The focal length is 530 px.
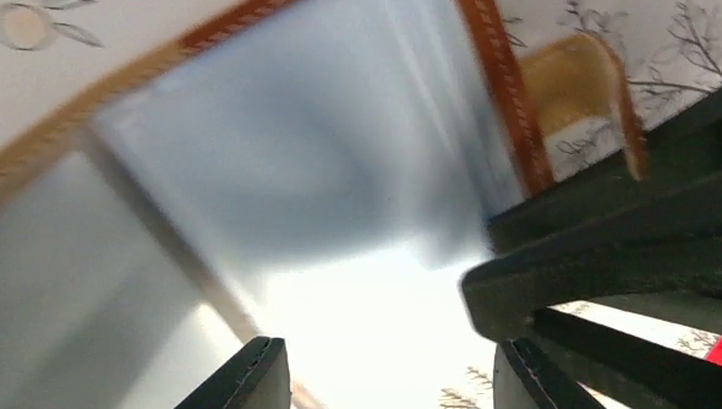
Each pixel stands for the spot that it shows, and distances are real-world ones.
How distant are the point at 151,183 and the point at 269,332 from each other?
0.047 metres

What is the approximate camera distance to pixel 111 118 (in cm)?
10.1

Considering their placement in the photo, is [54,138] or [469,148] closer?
[54,138]

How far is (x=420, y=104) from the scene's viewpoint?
11.5cm

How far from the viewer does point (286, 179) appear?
11.5cm

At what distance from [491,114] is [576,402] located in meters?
0.072

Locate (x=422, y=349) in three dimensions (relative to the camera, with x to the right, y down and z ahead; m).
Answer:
(0.017, 0.040, 0.148)

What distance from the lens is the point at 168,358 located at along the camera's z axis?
12.6 centimetres

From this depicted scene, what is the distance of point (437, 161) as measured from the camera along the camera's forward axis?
0.122 metres

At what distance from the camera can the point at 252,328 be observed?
0.429 ft

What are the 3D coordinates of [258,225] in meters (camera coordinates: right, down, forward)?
(-0.022, 0.005, 0.118)

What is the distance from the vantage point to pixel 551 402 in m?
0.070

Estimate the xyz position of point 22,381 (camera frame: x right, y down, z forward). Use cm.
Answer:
(-7.1, 3.7, 11.7)

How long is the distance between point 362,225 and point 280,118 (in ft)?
0.107

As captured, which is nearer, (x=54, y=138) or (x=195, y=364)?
(x=54, y=138)

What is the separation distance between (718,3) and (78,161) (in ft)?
0.499

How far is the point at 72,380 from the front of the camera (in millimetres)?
120

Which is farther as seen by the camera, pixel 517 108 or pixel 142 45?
pixel 517 108

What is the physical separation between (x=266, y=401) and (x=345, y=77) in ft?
0.205

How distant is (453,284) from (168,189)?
0.245 feet

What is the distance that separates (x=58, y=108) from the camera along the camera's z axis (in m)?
0.098
